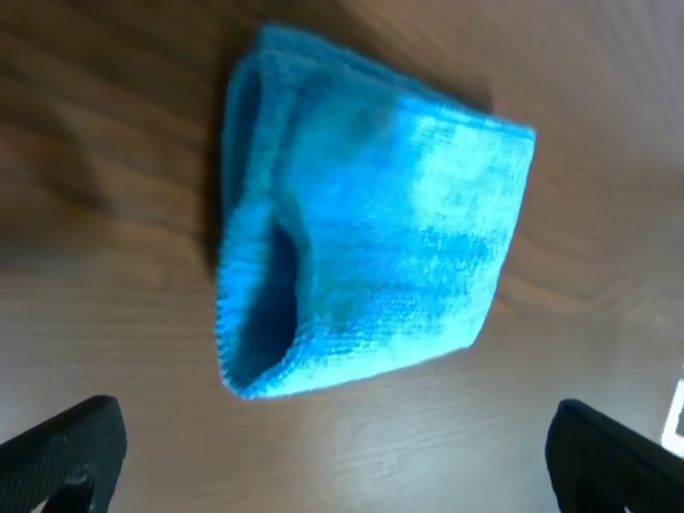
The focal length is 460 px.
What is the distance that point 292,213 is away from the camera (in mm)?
128

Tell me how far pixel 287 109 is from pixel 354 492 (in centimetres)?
20.1

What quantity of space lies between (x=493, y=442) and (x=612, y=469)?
0.293m

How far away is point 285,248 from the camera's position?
0.131 meters

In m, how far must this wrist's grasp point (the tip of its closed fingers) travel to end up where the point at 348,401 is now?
0.130

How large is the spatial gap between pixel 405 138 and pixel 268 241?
5.5cm

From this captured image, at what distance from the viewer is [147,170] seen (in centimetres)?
13.5

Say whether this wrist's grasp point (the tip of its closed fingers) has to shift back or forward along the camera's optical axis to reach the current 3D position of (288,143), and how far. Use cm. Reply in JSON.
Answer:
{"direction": "forward", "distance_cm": 2.8}

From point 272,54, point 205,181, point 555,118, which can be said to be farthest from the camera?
point 555,118

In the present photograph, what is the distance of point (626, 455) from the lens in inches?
2.81

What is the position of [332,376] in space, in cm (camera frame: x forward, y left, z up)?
(14.6, 0.3, -3.8)

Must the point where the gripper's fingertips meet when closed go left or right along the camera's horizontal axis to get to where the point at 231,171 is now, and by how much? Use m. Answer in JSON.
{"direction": "left", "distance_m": 0.030}

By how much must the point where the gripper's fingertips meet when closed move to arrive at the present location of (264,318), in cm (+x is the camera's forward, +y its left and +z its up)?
(3.7, 1.9, 1.6)

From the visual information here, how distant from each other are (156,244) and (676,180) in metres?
0.553

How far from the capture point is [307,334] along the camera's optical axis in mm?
129

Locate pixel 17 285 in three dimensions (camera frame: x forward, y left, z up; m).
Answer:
(0.119, 0.086, -0.008)

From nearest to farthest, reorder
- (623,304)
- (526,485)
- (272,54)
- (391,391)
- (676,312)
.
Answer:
(272,54)
(391,391)
(526,485)
(623,304)
(676,312)

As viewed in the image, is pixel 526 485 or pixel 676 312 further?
pixel 676 312

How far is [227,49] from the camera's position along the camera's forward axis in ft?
0.468

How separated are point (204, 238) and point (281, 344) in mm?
46

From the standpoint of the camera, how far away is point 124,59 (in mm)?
124

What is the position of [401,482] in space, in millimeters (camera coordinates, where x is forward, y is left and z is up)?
(268, -34, -131)

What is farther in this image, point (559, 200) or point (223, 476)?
point (559, 200)

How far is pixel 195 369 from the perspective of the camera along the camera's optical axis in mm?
161

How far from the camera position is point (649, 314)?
549 mm

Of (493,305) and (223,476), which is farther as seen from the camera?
(493,305)

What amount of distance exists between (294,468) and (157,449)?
0.070 meters
